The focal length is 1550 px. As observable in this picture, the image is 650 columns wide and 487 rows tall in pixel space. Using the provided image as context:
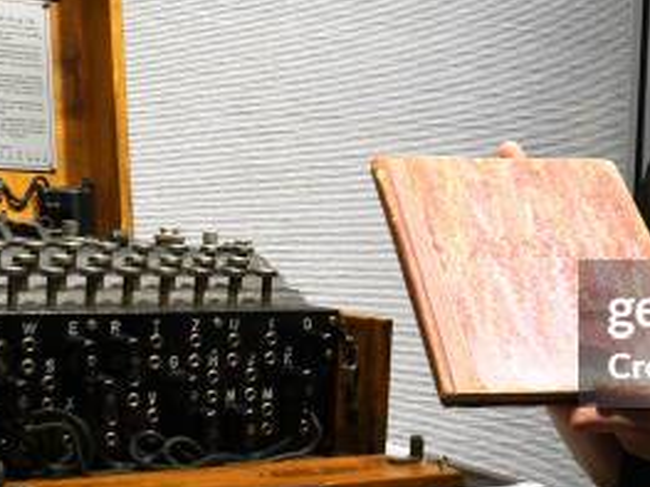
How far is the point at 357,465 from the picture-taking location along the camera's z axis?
1289 mm

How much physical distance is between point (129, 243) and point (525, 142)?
35.8 inches

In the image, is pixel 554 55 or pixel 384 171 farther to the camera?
pixel 554 55

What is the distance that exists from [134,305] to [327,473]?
21cm

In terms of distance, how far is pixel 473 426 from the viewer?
214 cm

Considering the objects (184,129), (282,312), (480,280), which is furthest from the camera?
(184,129)

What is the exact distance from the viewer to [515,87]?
2.19 meters

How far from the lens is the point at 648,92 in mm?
2308

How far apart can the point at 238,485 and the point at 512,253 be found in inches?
10.7

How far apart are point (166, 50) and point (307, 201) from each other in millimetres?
274

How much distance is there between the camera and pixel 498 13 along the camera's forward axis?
2.17 m

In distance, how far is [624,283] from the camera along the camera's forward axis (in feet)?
3.61

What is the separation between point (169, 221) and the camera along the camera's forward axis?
1.89 m

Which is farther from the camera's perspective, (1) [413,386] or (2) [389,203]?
(1) [413,386]

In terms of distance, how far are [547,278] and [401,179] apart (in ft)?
0.44

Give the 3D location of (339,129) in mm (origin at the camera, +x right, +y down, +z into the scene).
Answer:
(19, -148, 2023)

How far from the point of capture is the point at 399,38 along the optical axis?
2071 millimetres

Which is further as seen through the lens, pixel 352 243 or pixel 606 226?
pixel 352 243

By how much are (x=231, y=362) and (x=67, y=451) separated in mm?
163

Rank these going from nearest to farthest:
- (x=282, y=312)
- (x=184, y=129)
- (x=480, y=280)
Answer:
1. (x=480, y=280)
2. (x=282, y=312)
3. (x=184, y=129)

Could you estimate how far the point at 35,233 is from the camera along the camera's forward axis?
150 cm

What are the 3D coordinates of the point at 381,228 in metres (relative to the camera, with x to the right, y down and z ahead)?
(0.08, -0.02, 2.08)

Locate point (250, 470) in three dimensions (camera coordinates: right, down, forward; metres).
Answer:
(-0.06, 0.18, 1.24)
